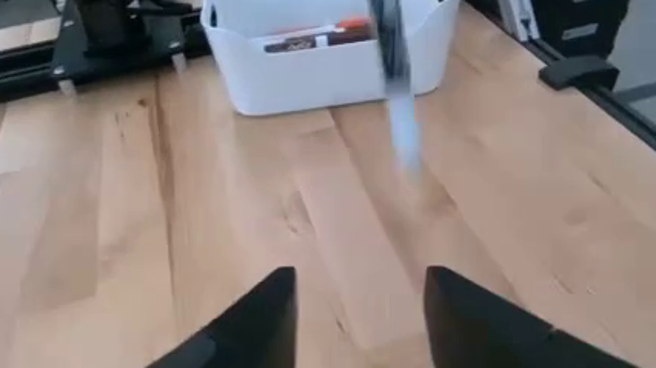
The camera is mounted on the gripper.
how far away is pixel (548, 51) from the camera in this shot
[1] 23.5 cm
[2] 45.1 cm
2
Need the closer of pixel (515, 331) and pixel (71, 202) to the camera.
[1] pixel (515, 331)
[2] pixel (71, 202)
1
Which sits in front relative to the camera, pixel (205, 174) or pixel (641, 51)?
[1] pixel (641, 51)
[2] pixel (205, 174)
2
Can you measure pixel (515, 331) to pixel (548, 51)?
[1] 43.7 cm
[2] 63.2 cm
1
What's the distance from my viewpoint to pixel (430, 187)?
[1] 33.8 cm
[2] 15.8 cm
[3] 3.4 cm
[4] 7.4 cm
1
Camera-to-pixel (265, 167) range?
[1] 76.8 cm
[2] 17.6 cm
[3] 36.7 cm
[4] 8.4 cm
3
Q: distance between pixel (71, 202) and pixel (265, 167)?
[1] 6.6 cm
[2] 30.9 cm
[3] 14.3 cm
3
